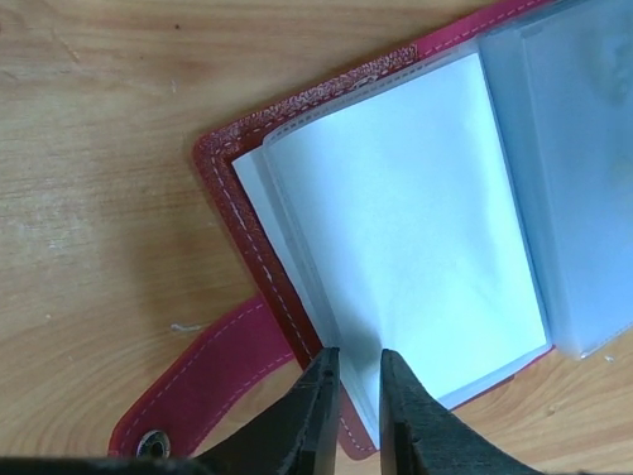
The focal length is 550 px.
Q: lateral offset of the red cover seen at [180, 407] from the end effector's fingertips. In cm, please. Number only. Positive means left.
4.1

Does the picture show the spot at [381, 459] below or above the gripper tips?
below

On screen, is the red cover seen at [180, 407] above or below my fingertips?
below

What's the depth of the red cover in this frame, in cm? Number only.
12.6

